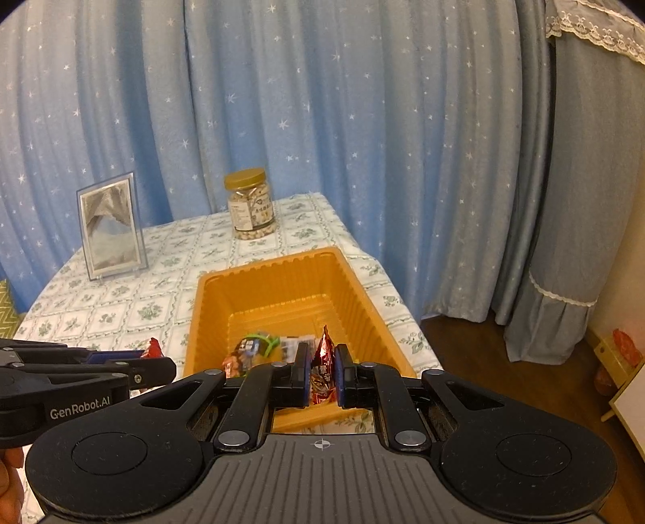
### Quick one: depth of the surface at (455, 177)?
a. 52.5 cm
b. 197.5 cm
c. 27.1 cm
d. 101.9 cm
d

### How much distance separates the camera from the surface at (418, 418)?
a. 10.1 cm
b. 16.4 cm
c. 3.9 cm
d. 6.3 cm
d

### If I'm looking through this camera, how far away is the surface at (319, 150)?
a. 82.5 cm
b. 50.3 cm
c. 30.6 cm
a

### camera to the surface at (484, 82) distance pls
a. 23.5 cm
b. 79.7 cm
c. 43.3 cm
d. 12.7 cm
b

### The surface at (303, 208) is how far from the camera?
a. 75.5 cm
b. 38.3 cm
c. 19.4 cm
a

